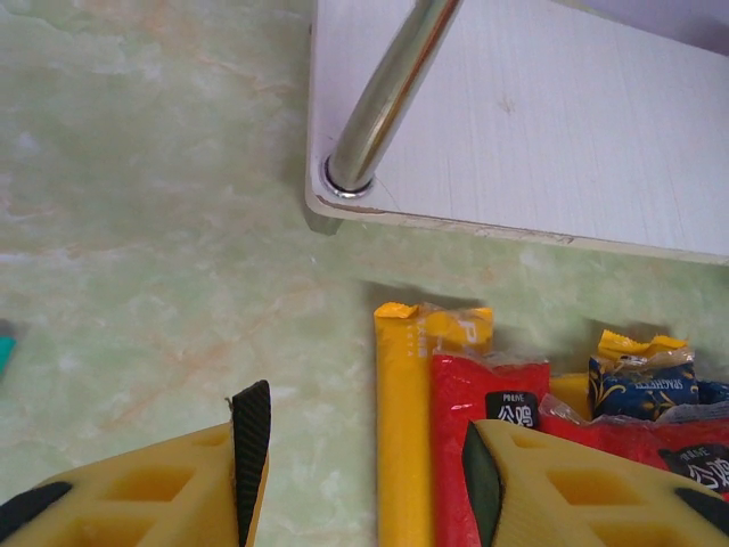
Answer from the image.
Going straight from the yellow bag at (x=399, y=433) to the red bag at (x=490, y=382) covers 58mm.
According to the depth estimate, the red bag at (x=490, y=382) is 248mm from the camera.
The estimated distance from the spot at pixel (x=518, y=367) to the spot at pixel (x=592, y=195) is 127mm.
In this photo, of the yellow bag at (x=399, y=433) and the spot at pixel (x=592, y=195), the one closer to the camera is the yellow bag at (x=399, y=433).
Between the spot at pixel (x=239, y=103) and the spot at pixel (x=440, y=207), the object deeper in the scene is the spot at pixel (x=239, y=103).
